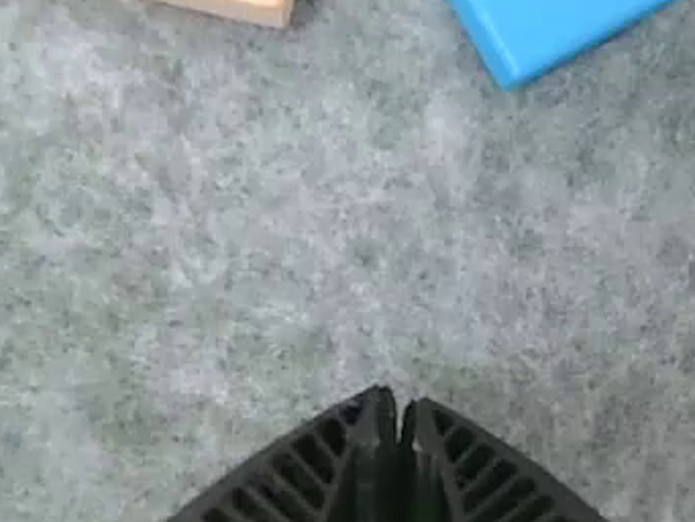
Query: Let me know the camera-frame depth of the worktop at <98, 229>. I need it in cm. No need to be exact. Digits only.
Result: 14
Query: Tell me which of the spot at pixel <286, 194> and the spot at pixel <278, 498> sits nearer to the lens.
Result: spot at pixel <278, 498>
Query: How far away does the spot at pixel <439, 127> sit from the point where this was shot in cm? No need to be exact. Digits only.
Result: 14
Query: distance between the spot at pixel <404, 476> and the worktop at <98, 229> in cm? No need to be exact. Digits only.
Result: 6
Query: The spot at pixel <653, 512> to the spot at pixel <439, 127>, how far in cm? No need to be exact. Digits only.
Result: 7
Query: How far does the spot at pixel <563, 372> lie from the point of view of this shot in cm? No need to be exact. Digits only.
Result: 14
